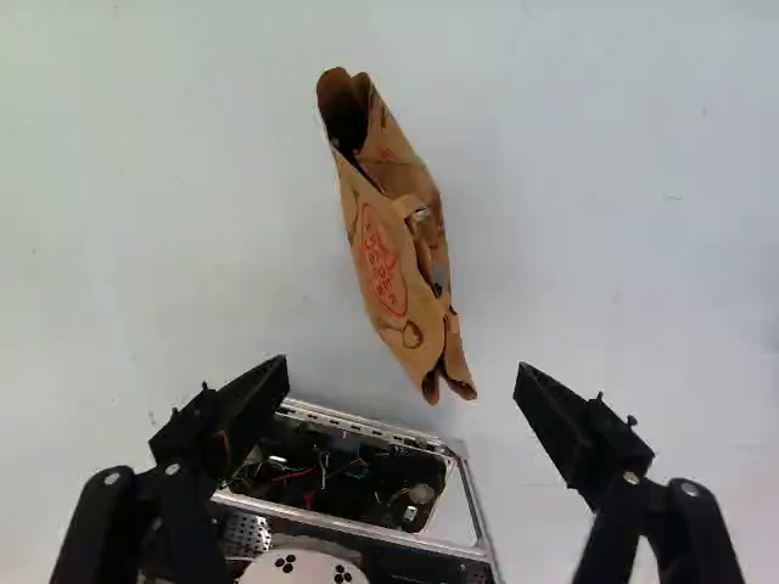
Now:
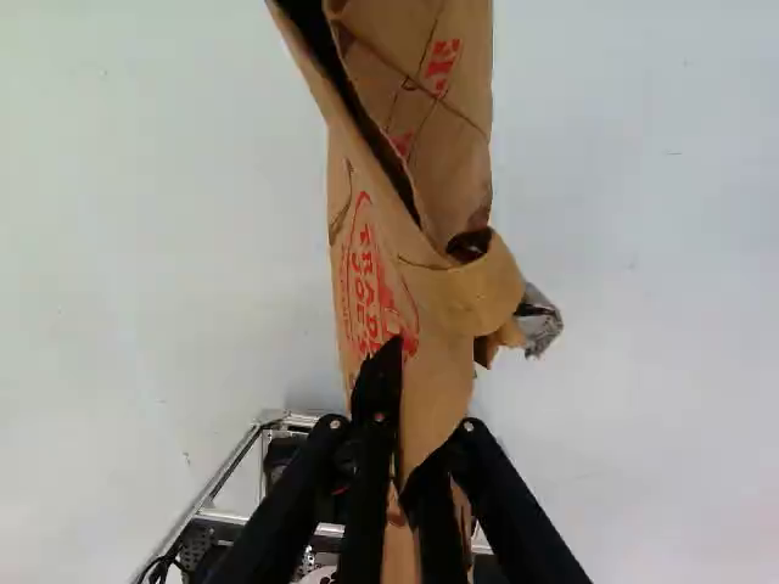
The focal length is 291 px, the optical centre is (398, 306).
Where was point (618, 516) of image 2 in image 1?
[560, 526]
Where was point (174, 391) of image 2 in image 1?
[147, 350]
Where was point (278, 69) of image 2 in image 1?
[301, 36]
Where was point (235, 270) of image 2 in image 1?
[226, 238]
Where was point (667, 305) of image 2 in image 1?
[642, 341]
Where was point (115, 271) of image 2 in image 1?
[98, 219]
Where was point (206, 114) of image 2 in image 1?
[217, 69]
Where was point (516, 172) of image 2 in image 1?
[526, 189]
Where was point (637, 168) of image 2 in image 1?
[640, 206]
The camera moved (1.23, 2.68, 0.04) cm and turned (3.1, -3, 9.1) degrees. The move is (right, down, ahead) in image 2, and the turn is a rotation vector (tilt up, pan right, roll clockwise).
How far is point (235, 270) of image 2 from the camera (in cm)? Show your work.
In image 1: (226, 238)
Lens distortion: small
Corrected for the turn = (226, 238) rotated by (-3.1, 3, -9.1) degrees = (240, 282)
Parallax in y = 282 - 270 = 12 px
Pixels from centre = 282 - 306 = -24 px
Depth = (focal length × move down - pixels from centre × move ahead) / parallax = (291 × 2.68 - (-24) × 0.04) / 12 = (779.88 - (-0.96)) / 12 = 780.84 / 12 = 65.1 cm
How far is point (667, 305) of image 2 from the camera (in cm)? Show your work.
In image 1: (642, 341)
Lens distortion: small
Corrected for the turn = (642, 341) rotated by (-3.1, 3, -9.1) degrees = (674, 317)
Parallax in y = 317 - 305 = 12 px
Pixels from centre = 317 - 306 = 11 px
Depth = (focal length × move down - pixels from centre × move ahead) / parallax = (291 × 2.68 - 11 × 0.04) / 12 = (779.88 - 0.44) / 12 = 779.44 / 12 = 65.0 cm
